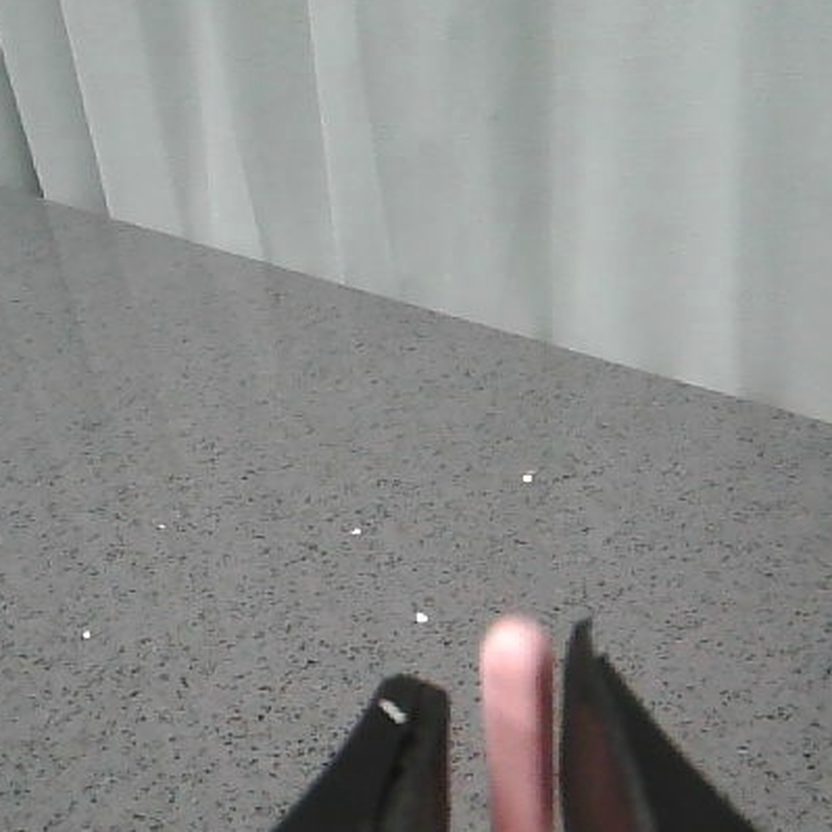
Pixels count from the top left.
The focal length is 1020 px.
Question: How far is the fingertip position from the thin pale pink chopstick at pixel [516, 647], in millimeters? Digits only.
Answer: 13

